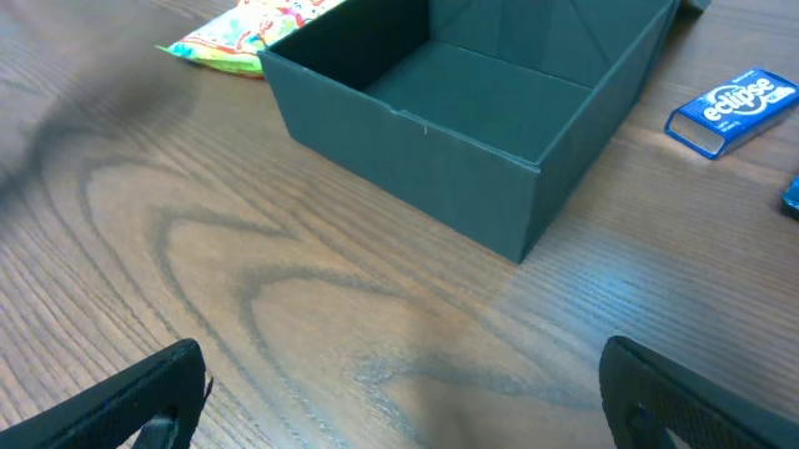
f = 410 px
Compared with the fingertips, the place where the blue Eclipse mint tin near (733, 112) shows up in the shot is higher.
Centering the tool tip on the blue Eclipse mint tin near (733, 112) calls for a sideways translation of 21.8 cm to the right.
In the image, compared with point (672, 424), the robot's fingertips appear higher.
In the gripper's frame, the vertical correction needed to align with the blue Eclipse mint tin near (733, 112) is 2.8 cm up.
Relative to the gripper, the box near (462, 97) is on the right.
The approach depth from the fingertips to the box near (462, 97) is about 27.2 cm.
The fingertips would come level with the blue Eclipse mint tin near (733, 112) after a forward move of 19.6 cm.
